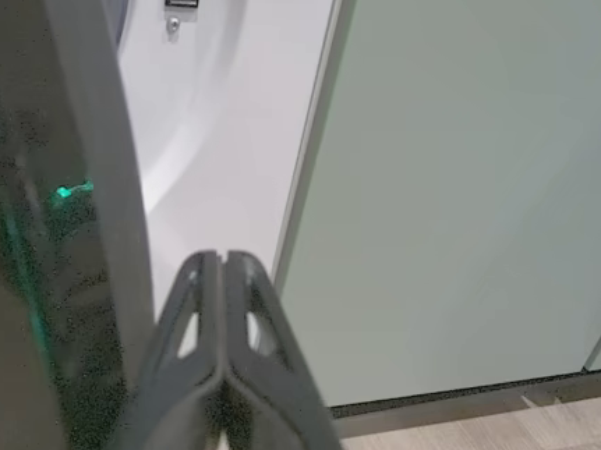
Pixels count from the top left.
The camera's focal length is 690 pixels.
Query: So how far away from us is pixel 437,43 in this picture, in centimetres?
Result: 47.2
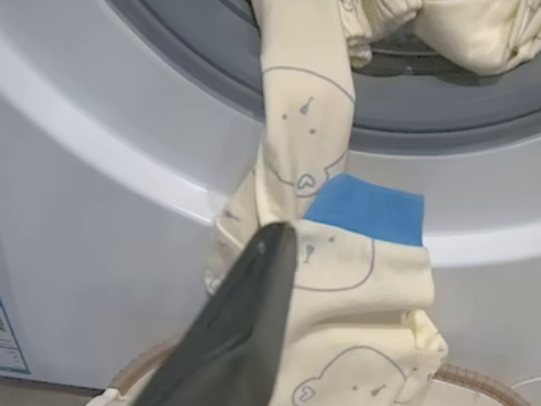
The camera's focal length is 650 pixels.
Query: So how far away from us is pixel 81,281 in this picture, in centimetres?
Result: 46.8
